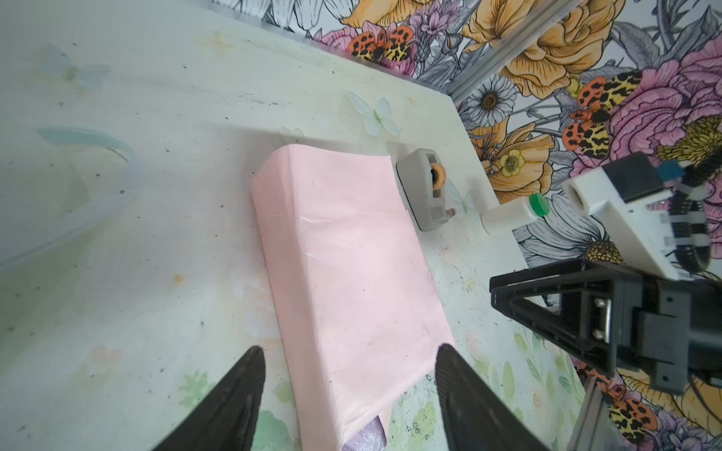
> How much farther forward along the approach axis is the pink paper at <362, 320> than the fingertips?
About 8.1 cm.
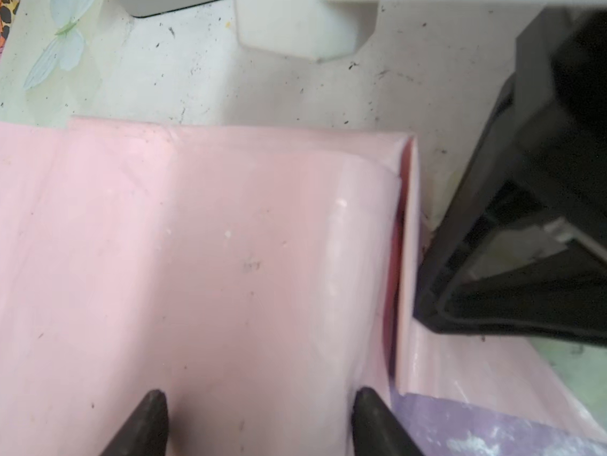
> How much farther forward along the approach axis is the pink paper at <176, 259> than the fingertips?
About 2.7 cm.
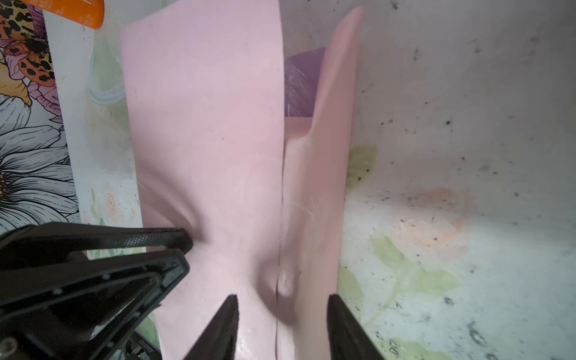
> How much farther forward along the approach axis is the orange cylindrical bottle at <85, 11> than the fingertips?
About 28.3 cm.
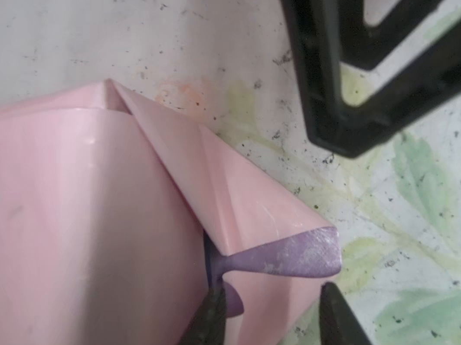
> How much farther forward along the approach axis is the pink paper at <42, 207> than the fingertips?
About 1.3 cm.
